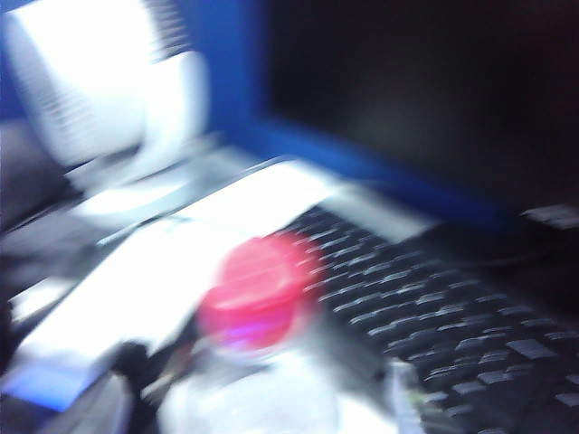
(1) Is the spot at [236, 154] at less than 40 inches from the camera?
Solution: Yes
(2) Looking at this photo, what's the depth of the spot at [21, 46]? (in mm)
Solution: 479 millimetres
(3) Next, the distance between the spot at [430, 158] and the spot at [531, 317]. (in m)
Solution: 0.156 metres
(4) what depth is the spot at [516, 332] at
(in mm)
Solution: 329 millimetres
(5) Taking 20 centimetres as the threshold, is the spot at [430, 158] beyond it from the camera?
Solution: Yes
